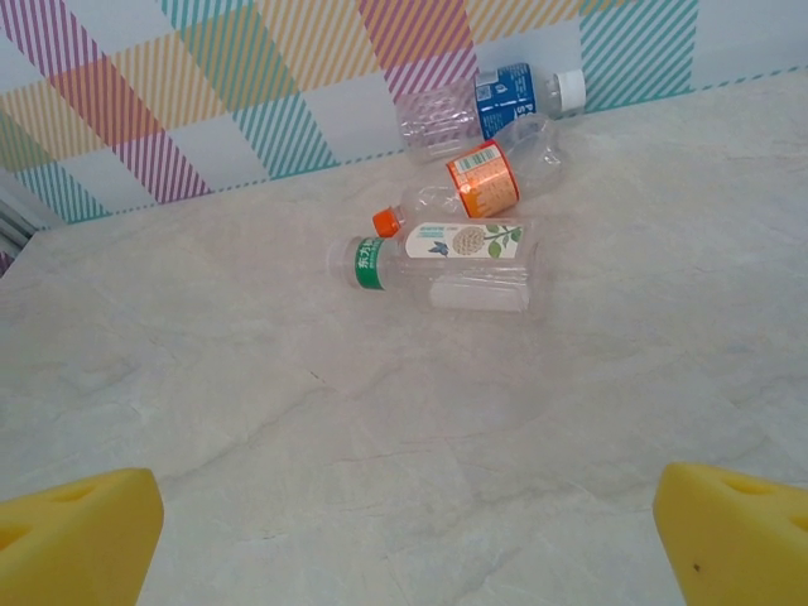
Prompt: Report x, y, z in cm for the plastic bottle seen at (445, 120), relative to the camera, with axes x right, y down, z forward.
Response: (4.4, -17.5, 46.9)

